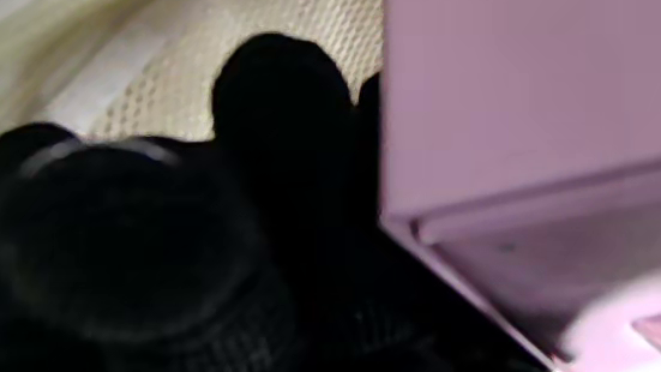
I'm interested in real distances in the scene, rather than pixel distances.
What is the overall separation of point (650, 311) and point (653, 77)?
0.108 ft

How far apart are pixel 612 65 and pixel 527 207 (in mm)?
19

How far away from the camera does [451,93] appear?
0.247 ft

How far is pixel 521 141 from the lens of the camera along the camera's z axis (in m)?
0.069

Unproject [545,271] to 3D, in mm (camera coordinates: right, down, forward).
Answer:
(25, 10, 76)

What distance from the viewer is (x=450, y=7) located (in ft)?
0.267

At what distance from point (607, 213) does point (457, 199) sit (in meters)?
0.015

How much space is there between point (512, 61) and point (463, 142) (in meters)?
0.012

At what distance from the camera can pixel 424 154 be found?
2.86 inches

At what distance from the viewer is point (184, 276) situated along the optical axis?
0.062 meters

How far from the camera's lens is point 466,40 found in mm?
78

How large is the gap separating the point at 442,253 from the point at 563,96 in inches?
0.86

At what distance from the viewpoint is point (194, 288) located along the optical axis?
6.2 cm

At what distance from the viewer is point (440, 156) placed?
0.072m

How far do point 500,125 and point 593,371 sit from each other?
0.161 ft

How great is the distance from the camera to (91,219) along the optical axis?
60mm

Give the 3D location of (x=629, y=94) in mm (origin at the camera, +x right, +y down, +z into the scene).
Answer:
(31, -10, 67)

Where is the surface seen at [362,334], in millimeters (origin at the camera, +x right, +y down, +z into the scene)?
(4, 17, 75)
